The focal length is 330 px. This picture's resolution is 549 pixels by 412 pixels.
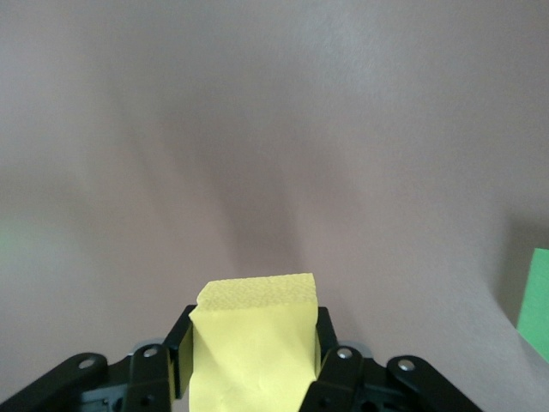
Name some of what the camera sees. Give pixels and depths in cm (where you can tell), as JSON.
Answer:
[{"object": "green block", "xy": [537, 300]}, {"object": "yellow block", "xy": [254, 342], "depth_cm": 12.7}]

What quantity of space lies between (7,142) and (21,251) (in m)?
0.129

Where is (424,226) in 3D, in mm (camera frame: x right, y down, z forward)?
(113, 13, 255)

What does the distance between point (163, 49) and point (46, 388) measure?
12.10 inches

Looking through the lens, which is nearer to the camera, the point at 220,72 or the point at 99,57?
the point at 220,72

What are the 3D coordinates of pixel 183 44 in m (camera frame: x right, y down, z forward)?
(-0.089, -0.156, 0.312)

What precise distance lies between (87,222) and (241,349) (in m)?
0.303

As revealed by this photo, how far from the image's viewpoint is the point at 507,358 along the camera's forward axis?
24.2 cm

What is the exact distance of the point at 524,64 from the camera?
230 mm

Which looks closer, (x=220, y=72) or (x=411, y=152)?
(x=411, y=152)

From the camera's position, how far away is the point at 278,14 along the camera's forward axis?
28.2cm

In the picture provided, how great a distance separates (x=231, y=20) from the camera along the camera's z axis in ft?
0.971

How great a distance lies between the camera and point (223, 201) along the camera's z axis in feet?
1.003

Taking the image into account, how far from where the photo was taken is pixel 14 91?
383mm

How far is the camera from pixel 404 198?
10.18 inches

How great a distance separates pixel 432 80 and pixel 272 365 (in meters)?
0.232

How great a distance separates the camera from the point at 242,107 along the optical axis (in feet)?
0.971

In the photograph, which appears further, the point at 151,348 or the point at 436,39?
the point at 436,39
